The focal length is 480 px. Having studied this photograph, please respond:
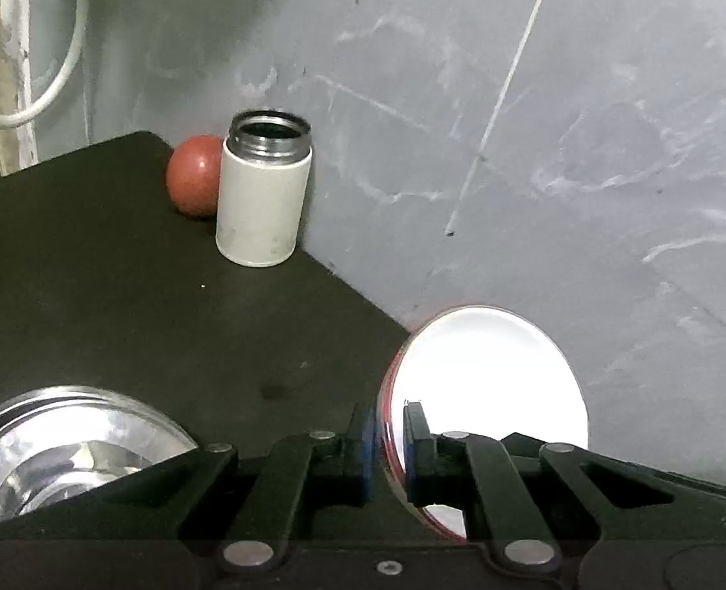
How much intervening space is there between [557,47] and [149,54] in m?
0.439

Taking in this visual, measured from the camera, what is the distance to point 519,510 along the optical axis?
0.071m

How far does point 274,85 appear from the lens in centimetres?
35.0

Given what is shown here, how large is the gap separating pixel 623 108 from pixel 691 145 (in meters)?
0.040

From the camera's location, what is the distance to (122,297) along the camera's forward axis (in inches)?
12.44

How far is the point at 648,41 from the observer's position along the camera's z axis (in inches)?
6.97

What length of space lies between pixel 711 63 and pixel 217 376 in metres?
0.328

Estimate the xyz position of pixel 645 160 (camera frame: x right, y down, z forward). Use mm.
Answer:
(142, -69, 206)

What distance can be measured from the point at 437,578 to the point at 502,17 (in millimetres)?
259

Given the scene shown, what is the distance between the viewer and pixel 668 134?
191 mm

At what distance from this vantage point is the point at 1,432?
190mm

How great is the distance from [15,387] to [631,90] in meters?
0.389

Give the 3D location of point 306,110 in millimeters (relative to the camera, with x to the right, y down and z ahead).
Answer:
(-43, -138, 340)

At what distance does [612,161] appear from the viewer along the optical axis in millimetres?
218

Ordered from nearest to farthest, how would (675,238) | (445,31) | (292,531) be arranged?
(292,531), (675,238), (445,31)

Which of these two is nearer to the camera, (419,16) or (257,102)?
(419,16)

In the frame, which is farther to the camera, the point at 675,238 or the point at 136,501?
the point at 675,238

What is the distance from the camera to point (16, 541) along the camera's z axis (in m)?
0.052

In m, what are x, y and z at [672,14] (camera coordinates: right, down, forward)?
(0.144, -0.134, 0.162)

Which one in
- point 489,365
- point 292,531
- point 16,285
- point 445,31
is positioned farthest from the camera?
point 16,285

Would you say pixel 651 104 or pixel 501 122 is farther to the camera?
pixel 501 122

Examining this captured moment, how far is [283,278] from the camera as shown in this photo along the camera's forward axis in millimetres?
371

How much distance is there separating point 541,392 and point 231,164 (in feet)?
0.827
